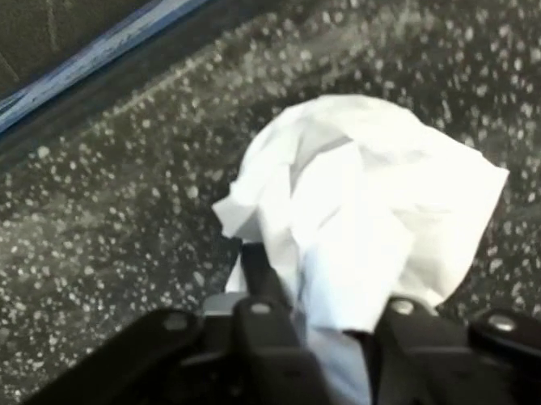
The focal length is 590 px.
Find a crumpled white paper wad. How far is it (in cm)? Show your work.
Pixel: (382, 181)
Endpoints: (245, 152), (444, 301)
Apparent span = √((444 - 245)² + (301 - 152)²) = 249 px
Physical span ≈ 6.1 cm
Distance = focal length · physical span / apparent span = 590 · 6.1 / 249 = 14.5 cm
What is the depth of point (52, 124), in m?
0.166
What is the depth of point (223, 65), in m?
0.151
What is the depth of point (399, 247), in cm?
13.3
